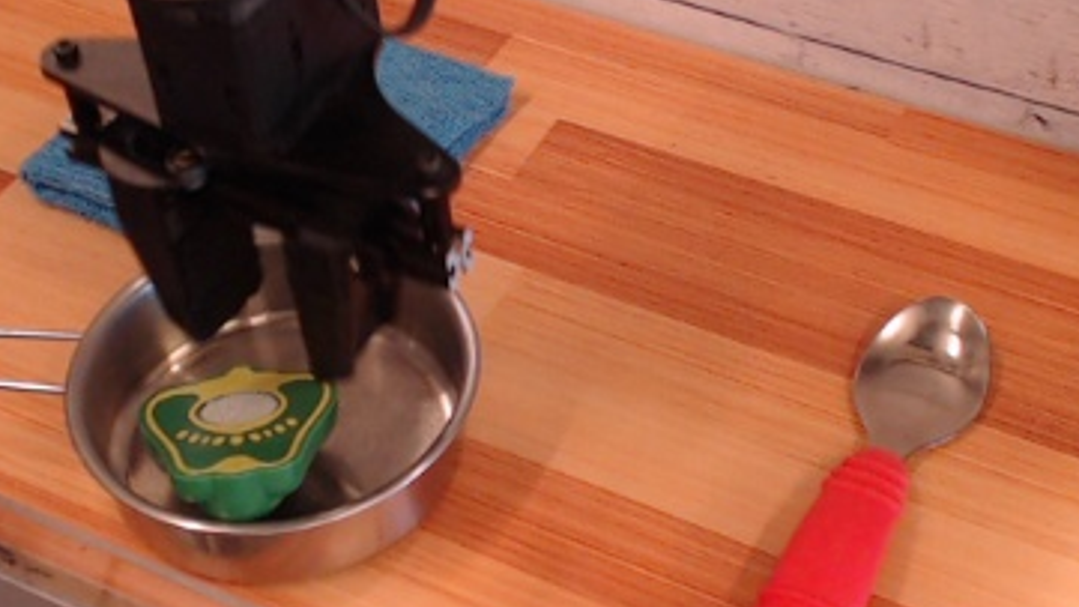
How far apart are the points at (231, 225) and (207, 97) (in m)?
0.06
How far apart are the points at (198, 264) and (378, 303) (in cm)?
4.2
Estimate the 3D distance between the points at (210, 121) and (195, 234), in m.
0.05
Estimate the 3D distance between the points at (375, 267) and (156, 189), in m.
0.05
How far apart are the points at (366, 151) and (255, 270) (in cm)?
8.0
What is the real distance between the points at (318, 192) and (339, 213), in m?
0.01
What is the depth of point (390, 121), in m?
0.37
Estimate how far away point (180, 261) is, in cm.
40.5
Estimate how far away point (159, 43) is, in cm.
35.7
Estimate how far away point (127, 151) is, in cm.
39.2
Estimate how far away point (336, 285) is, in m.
0.38
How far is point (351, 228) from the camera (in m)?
0.37
